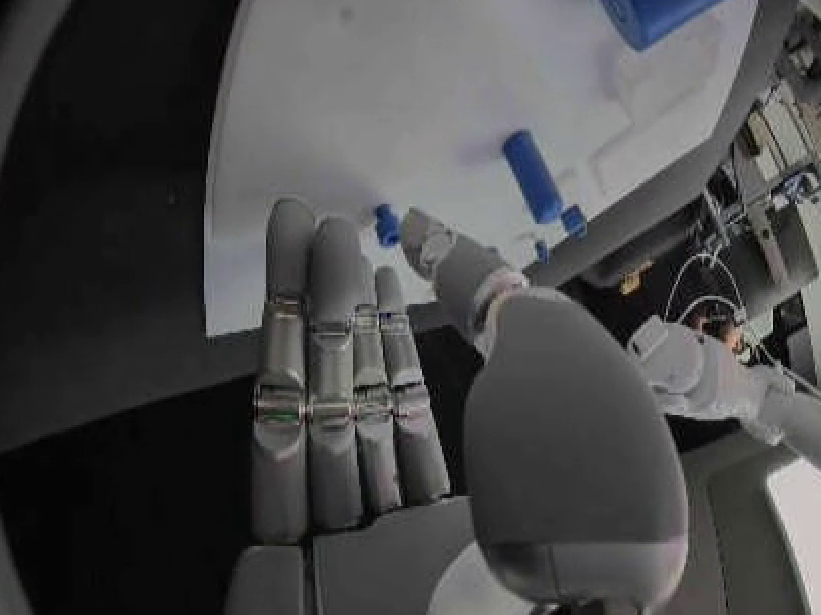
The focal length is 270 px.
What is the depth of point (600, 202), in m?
0.28
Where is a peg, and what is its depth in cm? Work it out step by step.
Position in the image: (531, 176)
Edges: (513, 134), (553, 222)
Apparent size = √((553 − 513)² + (222 − 134)²) = 97 px
Real size ≈ 4.2 cm
Distance = focal length × real size / apparent size = 270 × 4.2 / 97 = 11.7 cm
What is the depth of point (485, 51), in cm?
8.1
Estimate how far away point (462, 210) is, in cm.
18.4
